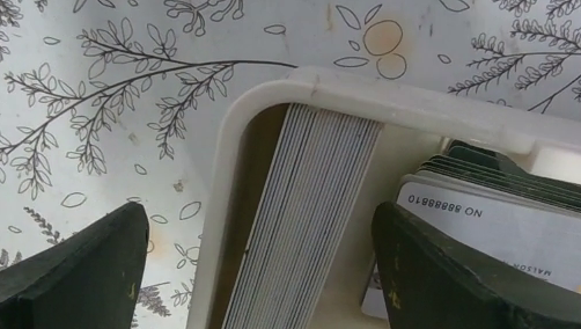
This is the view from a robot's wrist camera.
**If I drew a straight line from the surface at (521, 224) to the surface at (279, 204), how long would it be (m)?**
roughly 0.088 m

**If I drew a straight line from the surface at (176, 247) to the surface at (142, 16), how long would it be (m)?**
roughly 0.088 m

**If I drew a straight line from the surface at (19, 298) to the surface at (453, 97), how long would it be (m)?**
roughly 0.141 m

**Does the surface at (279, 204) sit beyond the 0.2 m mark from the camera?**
no

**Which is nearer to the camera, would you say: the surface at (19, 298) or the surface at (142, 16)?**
the surface at (19, 298)

